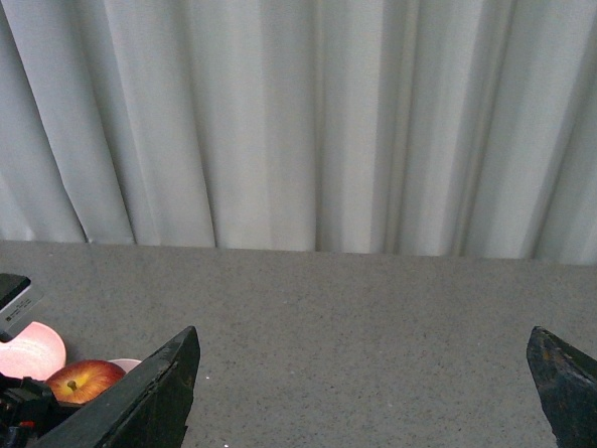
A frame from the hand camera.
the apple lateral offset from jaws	Left by 214 millimeters.
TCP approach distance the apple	159 millimeters.
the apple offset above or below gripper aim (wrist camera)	Down by 198 millimeters.
